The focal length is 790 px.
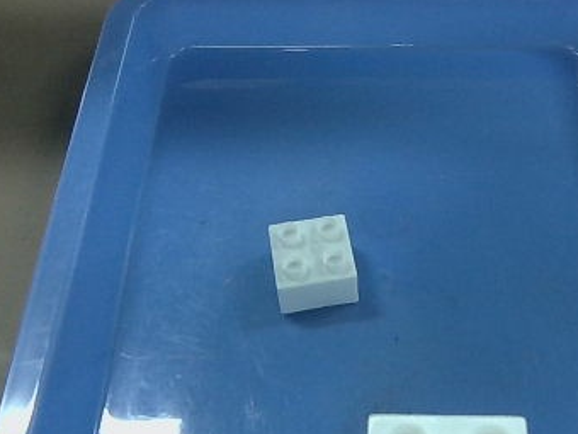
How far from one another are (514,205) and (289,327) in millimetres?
117

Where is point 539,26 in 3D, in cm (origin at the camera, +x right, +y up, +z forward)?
(13.0, 10.0, 40.6)

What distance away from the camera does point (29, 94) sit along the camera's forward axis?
0.42 metres

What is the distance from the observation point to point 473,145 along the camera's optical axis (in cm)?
37.5

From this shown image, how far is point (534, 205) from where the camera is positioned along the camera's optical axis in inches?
13.73

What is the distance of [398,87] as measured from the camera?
15.85 inches

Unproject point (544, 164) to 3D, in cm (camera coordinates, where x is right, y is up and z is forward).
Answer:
(12.0, 2.5, 36.3)

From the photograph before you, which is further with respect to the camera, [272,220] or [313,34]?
[313,34]

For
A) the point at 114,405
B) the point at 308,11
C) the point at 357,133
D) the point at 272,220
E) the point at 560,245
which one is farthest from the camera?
the point at 308,11

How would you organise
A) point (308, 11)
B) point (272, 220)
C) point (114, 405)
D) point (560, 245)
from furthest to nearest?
point (308, 11)
point (272, 220)
point (560, 245)
point (114, 405)

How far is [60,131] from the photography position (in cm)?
40.4

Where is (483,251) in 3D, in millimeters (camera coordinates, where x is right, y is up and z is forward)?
(84, -15, 336)

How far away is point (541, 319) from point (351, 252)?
0.08 meters

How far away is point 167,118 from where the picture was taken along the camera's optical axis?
40.2 cm

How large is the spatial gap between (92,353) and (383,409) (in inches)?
4.49

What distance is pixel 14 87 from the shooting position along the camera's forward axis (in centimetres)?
42.6

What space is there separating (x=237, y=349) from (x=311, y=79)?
158 millimetres

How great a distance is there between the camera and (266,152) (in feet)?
1.25

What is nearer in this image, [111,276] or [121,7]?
[111,276]

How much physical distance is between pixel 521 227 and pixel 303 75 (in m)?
0.14

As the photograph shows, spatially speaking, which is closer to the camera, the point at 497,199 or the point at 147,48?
the point at 497,199

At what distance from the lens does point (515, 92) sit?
0.39 metres

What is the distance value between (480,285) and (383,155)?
0.275 ft
